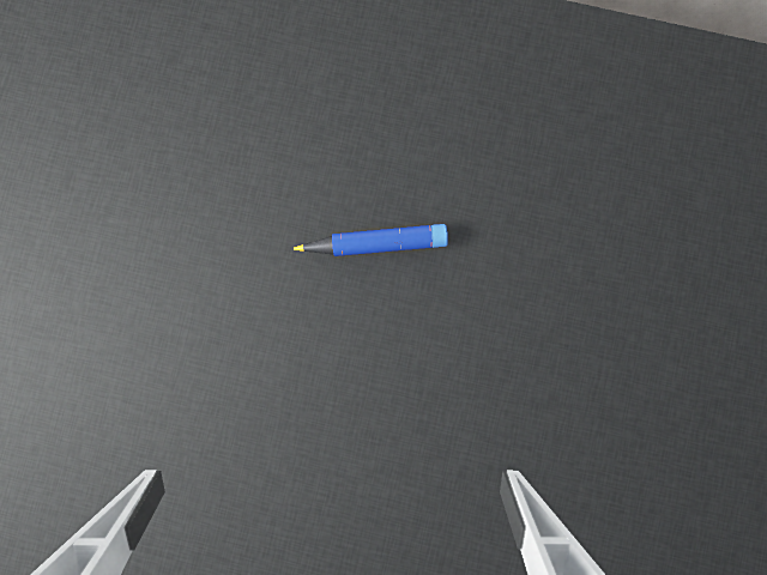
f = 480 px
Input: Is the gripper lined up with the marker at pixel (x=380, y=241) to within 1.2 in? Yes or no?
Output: Yes
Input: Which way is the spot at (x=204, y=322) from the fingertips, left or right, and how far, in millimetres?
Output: It's 114 mm to the left.
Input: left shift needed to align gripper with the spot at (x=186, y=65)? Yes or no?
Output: Yes
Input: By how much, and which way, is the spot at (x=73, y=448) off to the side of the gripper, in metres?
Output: For the spot at (x=73, y=448): 0.208 m to the left.
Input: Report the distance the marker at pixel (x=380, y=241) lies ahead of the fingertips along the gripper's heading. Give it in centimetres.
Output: Still 22.2 cm.
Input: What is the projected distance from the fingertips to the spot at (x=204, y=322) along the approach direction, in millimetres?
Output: Estimated 216 mm.
